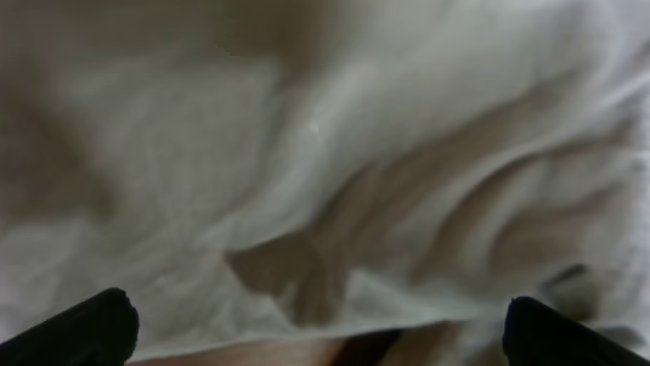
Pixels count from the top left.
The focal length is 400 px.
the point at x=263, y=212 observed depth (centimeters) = 12.3
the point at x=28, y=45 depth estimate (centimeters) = 8.9
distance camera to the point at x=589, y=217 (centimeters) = 13.9
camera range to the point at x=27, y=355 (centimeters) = 6.3
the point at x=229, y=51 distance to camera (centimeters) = 9.6
